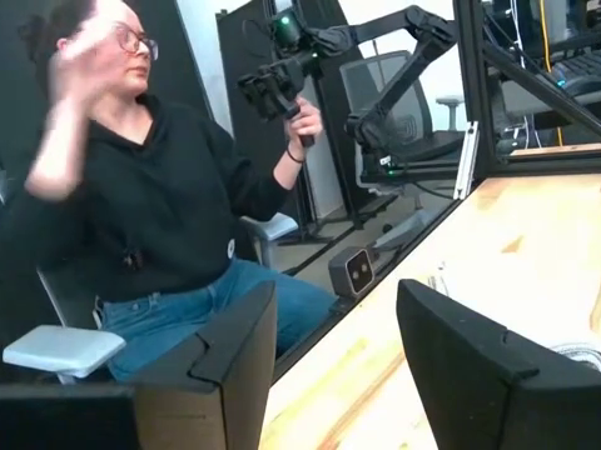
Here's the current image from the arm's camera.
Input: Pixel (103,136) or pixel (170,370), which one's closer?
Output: pixel (170,370)
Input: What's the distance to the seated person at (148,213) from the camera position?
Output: 736 mm
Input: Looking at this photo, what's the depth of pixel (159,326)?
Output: 770 mm
